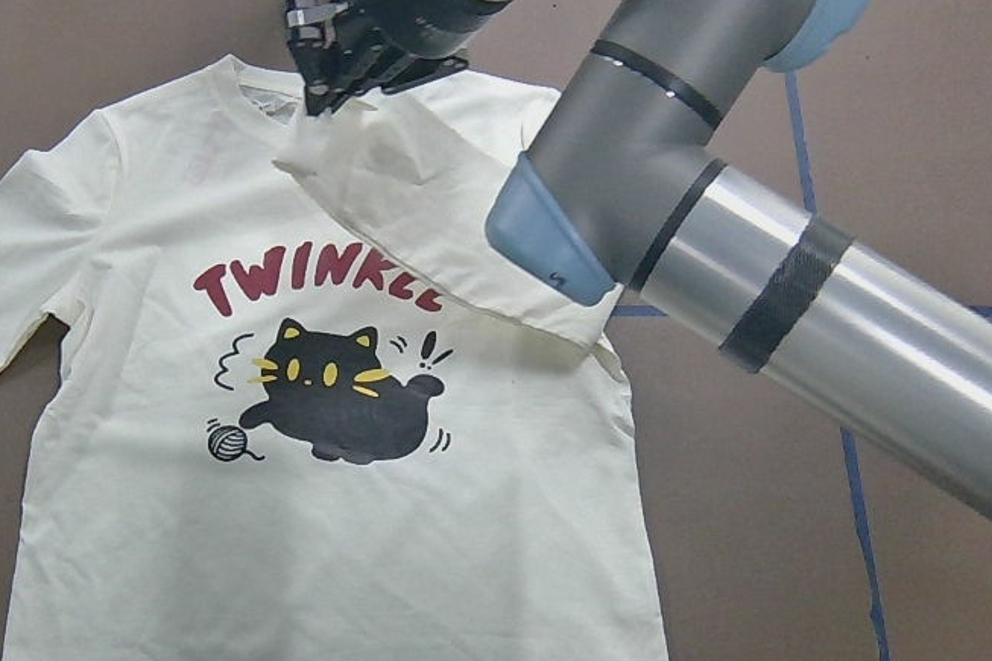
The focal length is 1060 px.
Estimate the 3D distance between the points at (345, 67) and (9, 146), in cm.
43.5
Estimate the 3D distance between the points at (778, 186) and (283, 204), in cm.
43.9
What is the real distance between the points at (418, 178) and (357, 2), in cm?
25.2
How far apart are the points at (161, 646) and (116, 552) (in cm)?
8.4
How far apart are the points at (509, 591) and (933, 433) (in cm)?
38.5
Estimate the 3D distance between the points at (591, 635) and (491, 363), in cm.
23.5
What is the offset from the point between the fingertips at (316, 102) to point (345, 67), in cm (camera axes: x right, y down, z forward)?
2.2, 0.1, -6.9
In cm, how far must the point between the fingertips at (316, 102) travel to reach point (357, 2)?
13.1
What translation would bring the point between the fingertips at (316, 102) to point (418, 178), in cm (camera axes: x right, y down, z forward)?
7.2, 2.2, 12.0
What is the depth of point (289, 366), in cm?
87.5
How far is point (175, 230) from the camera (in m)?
0.92
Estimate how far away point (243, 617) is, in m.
0.80
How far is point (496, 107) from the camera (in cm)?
97.3
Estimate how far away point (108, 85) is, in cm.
97.9
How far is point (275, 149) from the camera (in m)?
0.94
